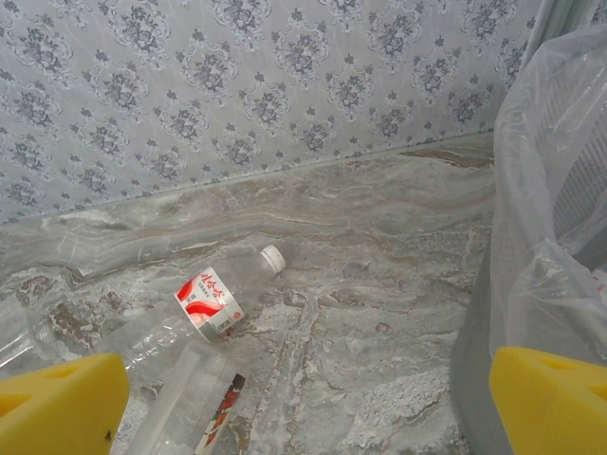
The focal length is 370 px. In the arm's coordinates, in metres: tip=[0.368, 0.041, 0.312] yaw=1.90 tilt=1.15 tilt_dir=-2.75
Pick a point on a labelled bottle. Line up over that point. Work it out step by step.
Labelled bottle: at (211, 301)
Going straight down, the gripper lands: below the picture
Offset right in the picture ≈ -0.134 m
Offset up in the picture ≈ 0.156 m
Picture right, in the arm's axes = (cos(yaw), sin(yaw)) = (cos(1.90), sin(1.90)) = (-0.323, 0.946)
Picture up, in the arm's axes = (-sin(yaw), cos(yaw)) = (-0.946, -0.323)
Move = offset right × picture right + offset up × picture up = -0.134 × (-0.323, 0.946) + 0.156 × (-0.946, -0.323) = (-0.104, -0.177) m
New position = tip + move = (0.368, 0.041) + (-0.104, -0.177) = (0.264, -0.136) m
Length of the move = √((-0.104)² + (-0.177)²) = 0.205 m
Lined up to begin with (within 0.02 m)? 0.205 ≥ 0.02, so no
